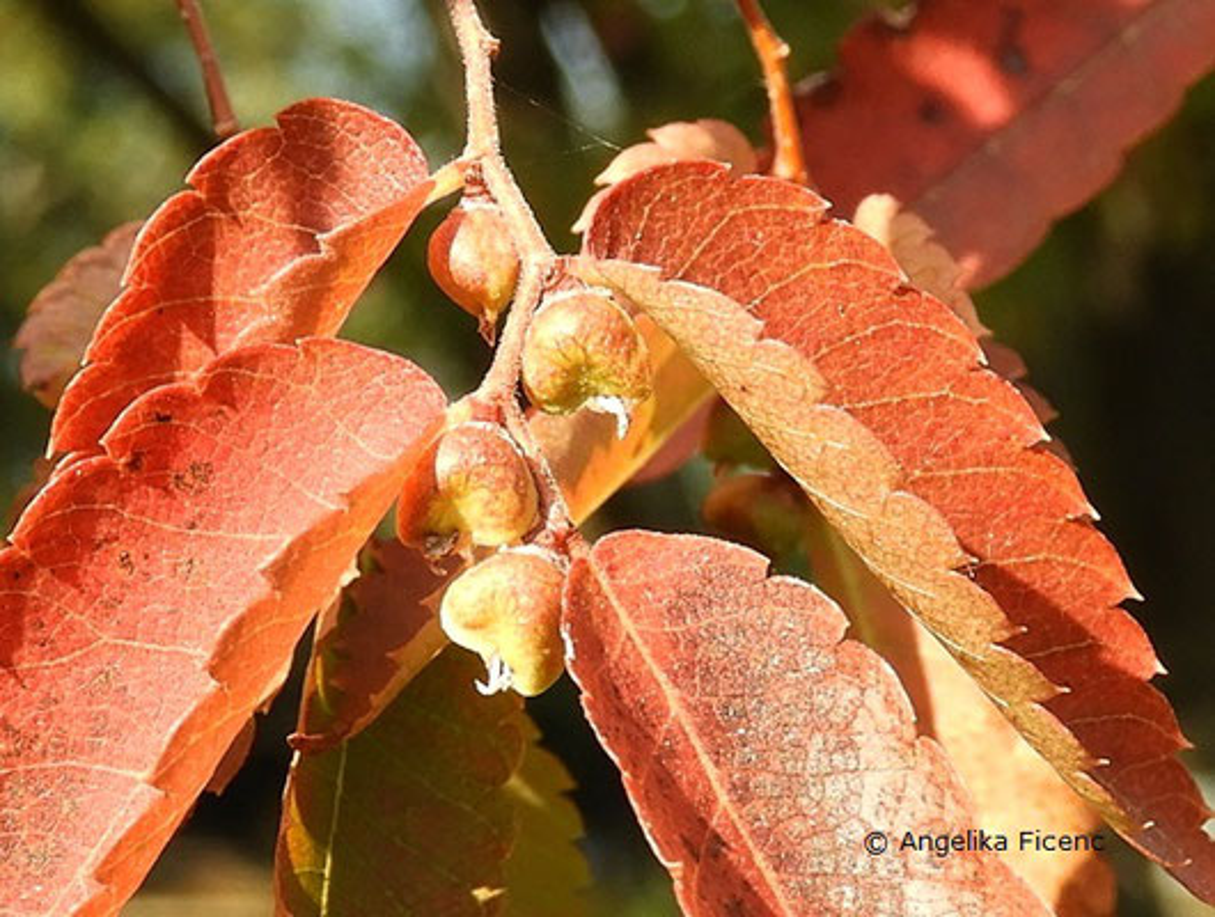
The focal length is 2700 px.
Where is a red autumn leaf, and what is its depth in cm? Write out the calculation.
Pixel: (253, 255)
Edges: (51, 434), (400, 127)
Apparent span = √((400 - 51)² + (434 - 127)²) = 465 px
True span ≈ 1.8 cm
Distance = focal length × true span / apparent span = 2700 × 1.8 / 465 = 10.5 cm
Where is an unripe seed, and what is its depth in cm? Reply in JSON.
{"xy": [510, 617], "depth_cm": 9.1}
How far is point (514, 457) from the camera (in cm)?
9.2
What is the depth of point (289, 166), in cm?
10.6
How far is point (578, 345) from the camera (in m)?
0.093
